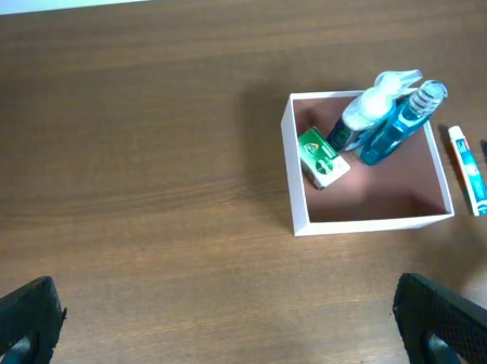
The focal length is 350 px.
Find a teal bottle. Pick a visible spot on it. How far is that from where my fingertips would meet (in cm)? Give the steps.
Where the fingertips would meet: at (229, 293), depth ≈ 9.5 cm
Teal bottle: at (422, 102), depth ≈ 42.2 cm
Forward = object depth - fingertip depth = 42.2 - 9.5 = 32.7 cm
Right of the fingertips ≈ 22.9 cm
Down from the fingertips ≈ -11.5 cm
Distance = sqrt(forward^2 + right^2 + down^2) = sqrt(32.7^2 + 22.9^2 + (-11.5)^2) = 41.5 cm
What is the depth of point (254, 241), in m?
0.529
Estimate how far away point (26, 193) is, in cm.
55.1
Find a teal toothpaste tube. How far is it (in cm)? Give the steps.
Pixel: (481, 200)
Edge pixels: (449, 128), (485, 214)
Size in the image = sqrt((485 - 449)^2 + (214 - 128)^2) = 93 px
True size ≈ 14.6 cm
Distance = focal length * true size / size in the image = 350 * 14.6 / 93 = 54.9 cm
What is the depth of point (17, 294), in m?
0.079
